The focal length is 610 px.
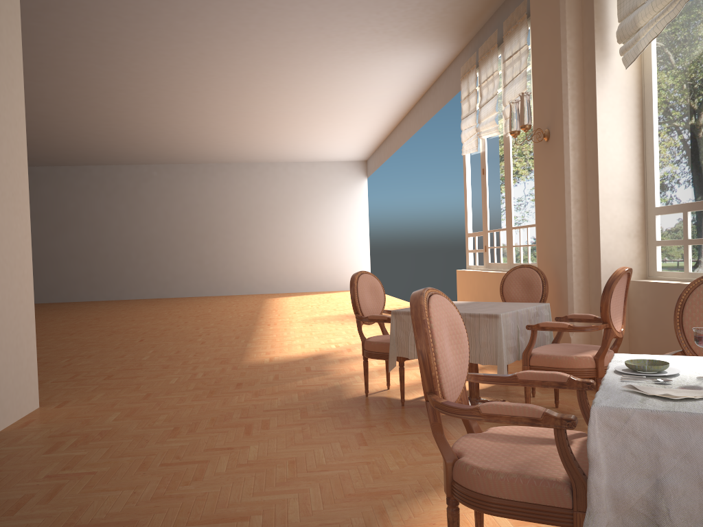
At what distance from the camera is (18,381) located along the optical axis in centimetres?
421

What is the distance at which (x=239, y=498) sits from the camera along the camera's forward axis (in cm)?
267

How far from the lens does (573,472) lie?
1.59m

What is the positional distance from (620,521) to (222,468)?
2.14 m

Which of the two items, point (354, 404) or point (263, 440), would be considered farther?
point (354, 404)

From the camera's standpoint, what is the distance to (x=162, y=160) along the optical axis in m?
17.5

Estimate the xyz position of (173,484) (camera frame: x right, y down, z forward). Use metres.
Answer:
(-0.84, 1.01, 2.87)

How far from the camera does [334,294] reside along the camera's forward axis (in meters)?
17.0

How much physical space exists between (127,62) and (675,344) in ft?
26.7

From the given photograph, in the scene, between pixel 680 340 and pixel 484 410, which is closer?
pixel 484 410

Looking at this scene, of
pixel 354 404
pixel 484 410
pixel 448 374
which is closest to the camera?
pixel 484 410

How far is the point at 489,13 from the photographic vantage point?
7558mm

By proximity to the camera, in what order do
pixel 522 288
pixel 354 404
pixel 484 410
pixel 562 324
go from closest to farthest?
pixel 484 410 < pixel 562 324 < pixel 354 404 < pixel 522 288

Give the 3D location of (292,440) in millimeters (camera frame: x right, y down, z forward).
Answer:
(-340, 974, 3486)

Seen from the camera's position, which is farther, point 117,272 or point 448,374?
point 117,272

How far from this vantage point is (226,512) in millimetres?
2527

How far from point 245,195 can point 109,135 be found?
17.0 ft

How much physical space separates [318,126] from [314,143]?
2050mm

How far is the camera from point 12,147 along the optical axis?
425 cm

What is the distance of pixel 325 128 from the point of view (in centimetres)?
1396

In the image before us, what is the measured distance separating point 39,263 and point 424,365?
18.5 m

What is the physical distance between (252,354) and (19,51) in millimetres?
3665

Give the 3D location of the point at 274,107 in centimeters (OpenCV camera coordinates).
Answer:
(-150, -318, 1185)
